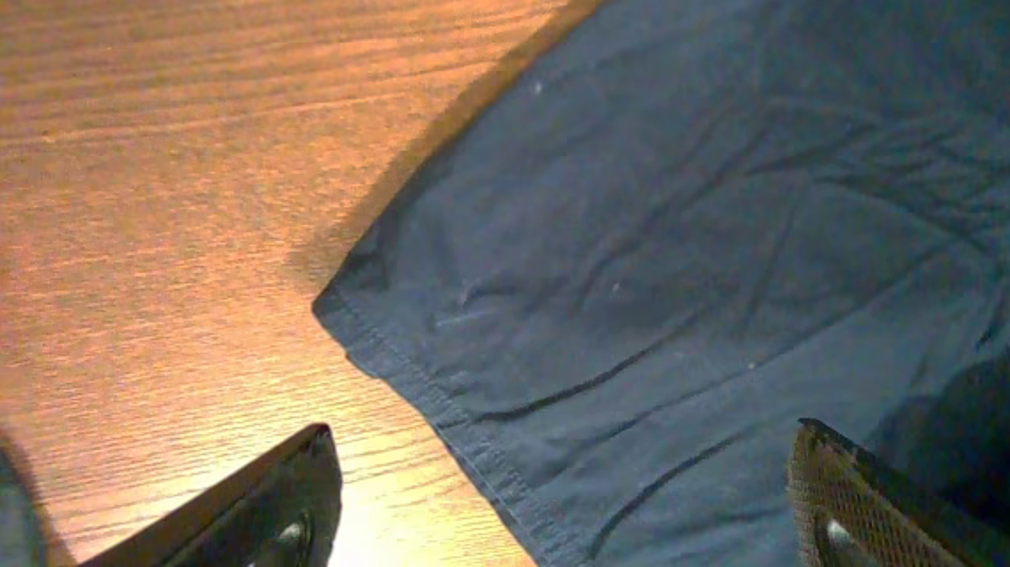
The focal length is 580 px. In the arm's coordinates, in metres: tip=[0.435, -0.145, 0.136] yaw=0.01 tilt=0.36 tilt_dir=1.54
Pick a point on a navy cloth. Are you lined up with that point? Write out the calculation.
Navy cloth: pixel (769, 222)
Spot straight below the gripper: (559, 299)
Error right in the image: about 0.086 m
Error up in the image: about 0.033 m
Image right, in the arm's axes = (cos(yaw), sin(yaw)) = (cos(0.01), sin(0.01)) = (1.000, 0.010)
Image up, in the arm's axes = (-sin(yaw), cos(yaw)) = (-0.010, 1.000)
Move = error right * image right + error up * image up = 0.086 * (1.000, 0.010) + 0.033 * (-0.010, 1.000) = (0.086, 0.034) m
Target = tip + move = (0.435, -0.145) + (0.086, 0.034) = (0.521, -0.111) m
Length of the move = sqrt(0.086^2 + 0.034^2) = 0.092 m
Lined up (within 0.02 m)? 0.092 >= 0.02, so no
